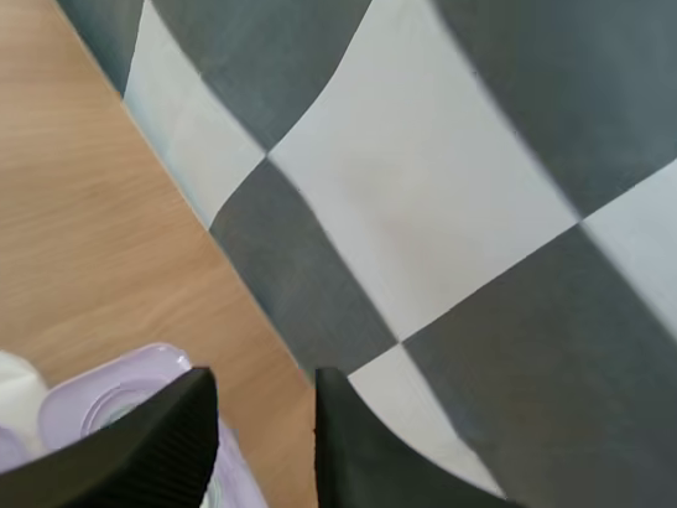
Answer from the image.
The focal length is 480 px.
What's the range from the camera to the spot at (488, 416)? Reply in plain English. It's 270 mm away.
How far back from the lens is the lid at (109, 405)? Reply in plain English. It's roughly 200 mm from the lens.
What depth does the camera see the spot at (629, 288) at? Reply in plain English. That's 181 mm.
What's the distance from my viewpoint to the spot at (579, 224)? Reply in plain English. Depth: 187 mm.
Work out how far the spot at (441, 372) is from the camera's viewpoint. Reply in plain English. 289 mm from the camera.
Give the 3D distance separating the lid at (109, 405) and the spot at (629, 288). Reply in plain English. Roughly 214 mm in a straight line.
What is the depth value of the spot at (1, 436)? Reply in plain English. Roughly 176 mm.
